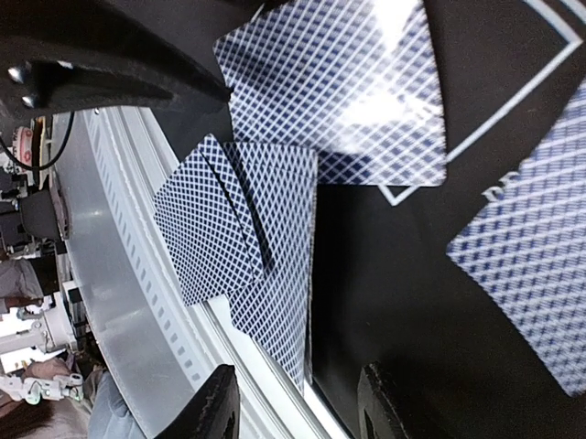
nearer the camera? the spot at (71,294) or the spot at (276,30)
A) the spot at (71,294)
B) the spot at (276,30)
B
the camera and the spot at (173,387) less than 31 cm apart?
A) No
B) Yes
B
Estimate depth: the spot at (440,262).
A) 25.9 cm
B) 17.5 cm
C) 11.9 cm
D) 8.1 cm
D
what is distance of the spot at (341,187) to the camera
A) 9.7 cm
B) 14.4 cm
A
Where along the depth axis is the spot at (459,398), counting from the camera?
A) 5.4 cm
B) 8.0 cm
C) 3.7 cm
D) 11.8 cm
B
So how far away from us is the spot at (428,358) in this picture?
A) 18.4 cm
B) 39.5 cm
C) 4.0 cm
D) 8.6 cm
D
